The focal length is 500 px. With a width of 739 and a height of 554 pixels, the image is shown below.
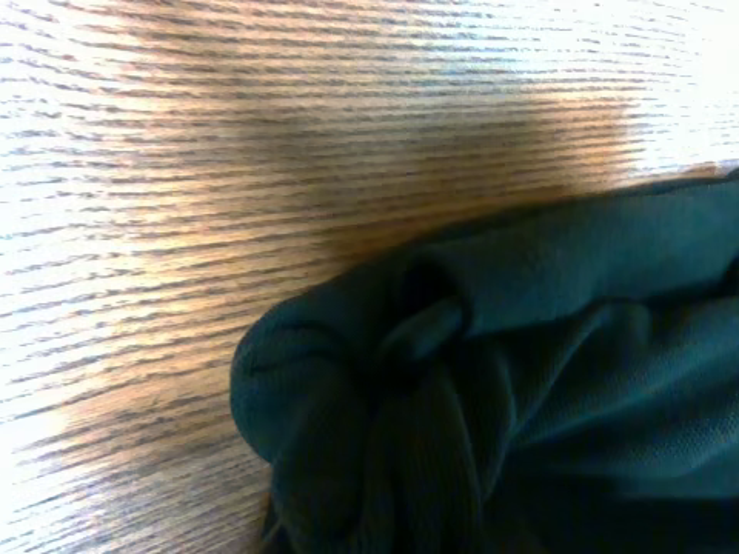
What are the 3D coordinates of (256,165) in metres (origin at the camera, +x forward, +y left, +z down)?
(0.091, 0.020, -0.020)

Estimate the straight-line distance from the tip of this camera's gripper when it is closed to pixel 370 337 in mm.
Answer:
23

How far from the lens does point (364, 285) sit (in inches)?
3.91

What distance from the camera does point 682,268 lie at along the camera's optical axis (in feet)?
0.440

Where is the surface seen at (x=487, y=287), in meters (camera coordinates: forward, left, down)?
(0.102, -0.024, 0.002)

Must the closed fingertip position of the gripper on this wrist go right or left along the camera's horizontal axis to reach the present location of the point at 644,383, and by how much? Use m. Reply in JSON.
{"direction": "right", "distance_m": 0.057}

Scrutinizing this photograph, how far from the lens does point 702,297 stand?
13.8 centimetres

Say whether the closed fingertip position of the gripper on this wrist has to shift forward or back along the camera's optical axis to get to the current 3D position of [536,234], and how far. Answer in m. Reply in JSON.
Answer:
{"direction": "forward", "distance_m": 0.019}

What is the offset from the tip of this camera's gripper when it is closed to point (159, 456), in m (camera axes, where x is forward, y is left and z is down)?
(0.002, 0.046, 0.000)

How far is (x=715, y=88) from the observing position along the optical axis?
15.0cm

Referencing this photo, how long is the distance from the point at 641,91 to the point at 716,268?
0.188 ft

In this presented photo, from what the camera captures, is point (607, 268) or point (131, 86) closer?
point (131, 86)

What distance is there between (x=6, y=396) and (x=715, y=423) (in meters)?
0.146

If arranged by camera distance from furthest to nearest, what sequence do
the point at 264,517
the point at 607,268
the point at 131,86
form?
the point at 607,268, the point at 264,517, the point at 131,86

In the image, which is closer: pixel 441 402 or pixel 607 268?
pixel 441 402

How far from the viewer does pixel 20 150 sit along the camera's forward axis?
7.6 centimetres

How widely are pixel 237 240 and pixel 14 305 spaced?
35 mm

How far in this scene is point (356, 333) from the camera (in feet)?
0.311

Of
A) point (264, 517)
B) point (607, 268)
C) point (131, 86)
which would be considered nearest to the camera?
point (131, 86)

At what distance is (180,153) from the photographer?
0.085 m

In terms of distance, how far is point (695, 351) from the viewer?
0.385ft

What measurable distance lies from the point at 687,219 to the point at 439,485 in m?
0.112

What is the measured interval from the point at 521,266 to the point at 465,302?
17 millimetres

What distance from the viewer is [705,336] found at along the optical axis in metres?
0.120

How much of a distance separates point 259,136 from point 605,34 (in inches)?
3.69

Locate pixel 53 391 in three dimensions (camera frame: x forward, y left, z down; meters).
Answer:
(0.085, 0.052, 0.019)

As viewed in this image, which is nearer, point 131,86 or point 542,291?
point 131,86
